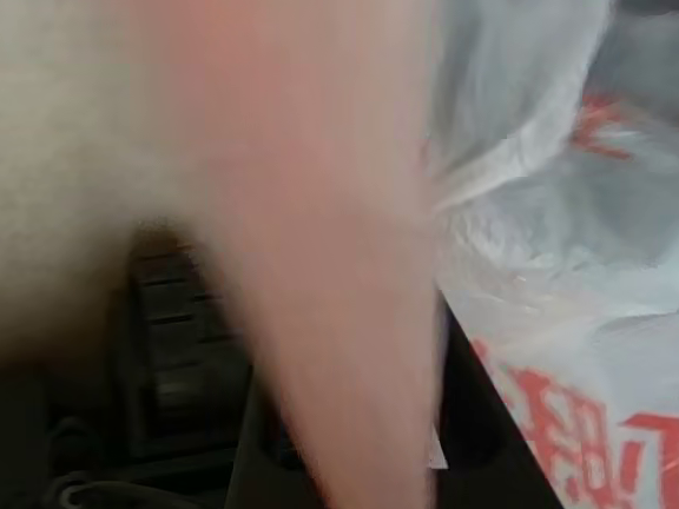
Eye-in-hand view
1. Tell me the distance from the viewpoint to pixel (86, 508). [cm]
31.1
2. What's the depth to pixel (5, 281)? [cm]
48.2
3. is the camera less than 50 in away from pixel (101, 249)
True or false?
True
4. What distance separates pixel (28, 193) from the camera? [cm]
44.1
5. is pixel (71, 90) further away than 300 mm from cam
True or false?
True
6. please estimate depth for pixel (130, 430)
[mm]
420
